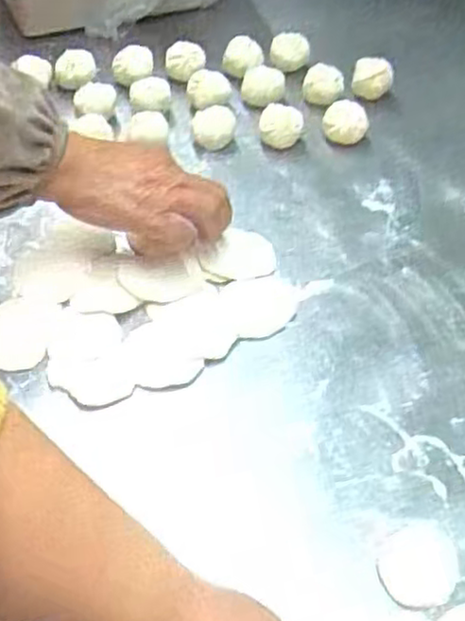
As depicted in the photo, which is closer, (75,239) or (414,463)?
(414,463)

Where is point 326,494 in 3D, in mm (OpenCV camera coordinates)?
(60, 118, 467)

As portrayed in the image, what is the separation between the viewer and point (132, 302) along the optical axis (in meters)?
0.543

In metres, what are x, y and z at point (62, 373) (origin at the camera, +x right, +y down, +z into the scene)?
(-0.120, 0.044, 0.507)

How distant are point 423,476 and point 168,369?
18.6 cm

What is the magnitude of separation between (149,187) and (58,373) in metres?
0.146

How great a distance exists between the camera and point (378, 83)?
0.703 m

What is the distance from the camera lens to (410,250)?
60.5cm

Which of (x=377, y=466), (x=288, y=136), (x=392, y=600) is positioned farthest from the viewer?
(x=288, y=136)

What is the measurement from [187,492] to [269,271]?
193 millimetres

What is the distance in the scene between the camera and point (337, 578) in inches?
17.34

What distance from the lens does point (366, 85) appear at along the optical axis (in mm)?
705

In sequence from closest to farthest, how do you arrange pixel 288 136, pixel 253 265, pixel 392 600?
pixel 392 600 < pixel 253 265 < pixel 288 136

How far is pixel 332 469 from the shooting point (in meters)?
0.478

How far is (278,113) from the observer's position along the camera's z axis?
2.175 feet

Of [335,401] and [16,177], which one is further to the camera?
[335,401]

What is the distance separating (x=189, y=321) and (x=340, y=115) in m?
0.261

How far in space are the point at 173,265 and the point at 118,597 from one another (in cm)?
31.2

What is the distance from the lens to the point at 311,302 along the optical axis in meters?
0.564

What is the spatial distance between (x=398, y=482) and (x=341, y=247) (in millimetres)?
206

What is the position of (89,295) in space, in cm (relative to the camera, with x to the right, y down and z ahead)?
(-10.8, -1.1, 54.3)

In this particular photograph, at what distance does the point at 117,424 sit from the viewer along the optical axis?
0.491 meters

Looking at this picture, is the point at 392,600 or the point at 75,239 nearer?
the point at 392,600
